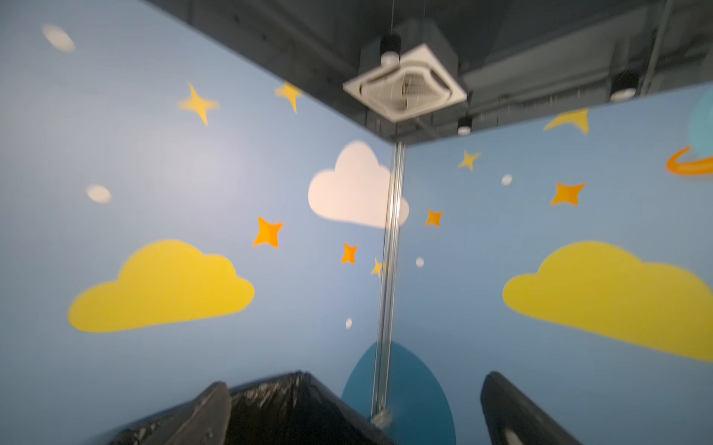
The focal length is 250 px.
### Is the surface at (281, 317) further back in the scene than the surface at (490, 356)? Answer yes or no.
No.

### what depth is the surface at (62, 325) at
Round it.
0.31 m.

### Depth check: which is nearer the camera, the surface at (405, 271) or the surface at (539, 193)?
The surface at (539, 193).

### The surface at (234, 418) farther than the surface at (152, 38) by? Round it.
0.07 m.

